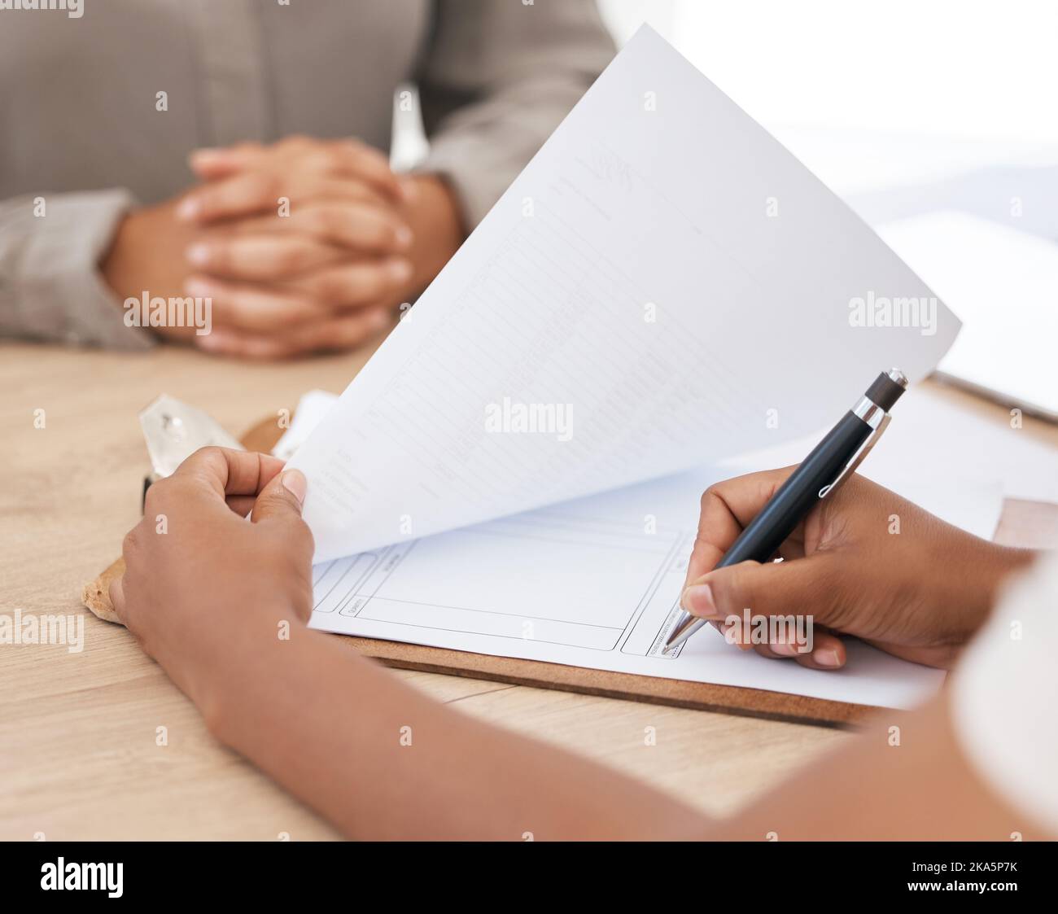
Between the black pen at x=808, y=484 and the clipboard clip at x=177, y=436, the object deeper in the scene is the clipboard clip.
The camera's distance to the white paper form at x=614, y=323 comes out to 64.1 cm.
The longest visible dimension of the black pen at x=808, y=484 is 13.2 cm.
To grasp the pen clip at x=856, y=458, the gripper must open about 0.4 cm.
Along its longest axis, the pen clip at x=856, y=458 measures 3.8 cm.
